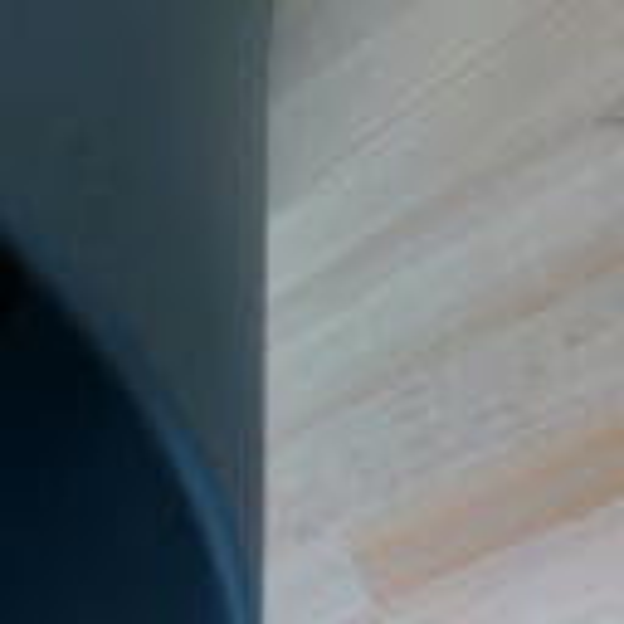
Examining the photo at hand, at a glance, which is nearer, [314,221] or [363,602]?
[314,221]

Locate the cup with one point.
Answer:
(99, 489)

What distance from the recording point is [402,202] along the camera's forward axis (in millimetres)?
147

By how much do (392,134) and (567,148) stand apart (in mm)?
42

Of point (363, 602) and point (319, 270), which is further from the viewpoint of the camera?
point (363, 602)

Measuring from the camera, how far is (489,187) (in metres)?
0.146

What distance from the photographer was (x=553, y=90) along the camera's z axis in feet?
0.452

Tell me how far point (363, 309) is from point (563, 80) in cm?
6.2

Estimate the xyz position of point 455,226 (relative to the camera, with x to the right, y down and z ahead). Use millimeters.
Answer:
(35, -16, 150)

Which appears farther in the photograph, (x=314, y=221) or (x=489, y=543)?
(x=489, y=543)

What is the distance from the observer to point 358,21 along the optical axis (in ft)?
0.430

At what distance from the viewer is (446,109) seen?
13.9 cm

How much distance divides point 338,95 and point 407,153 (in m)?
0.019

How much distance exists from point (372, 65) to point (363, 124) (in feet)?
0.033

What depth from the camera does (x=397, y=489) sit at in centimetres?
19.0

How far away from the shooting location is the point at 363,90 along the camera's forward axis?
0.448 feet

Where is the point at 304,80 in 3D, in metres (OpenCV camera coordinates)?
(-0.002, -0.039, 0.135)

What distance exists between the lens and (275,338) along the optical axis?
0.164 m
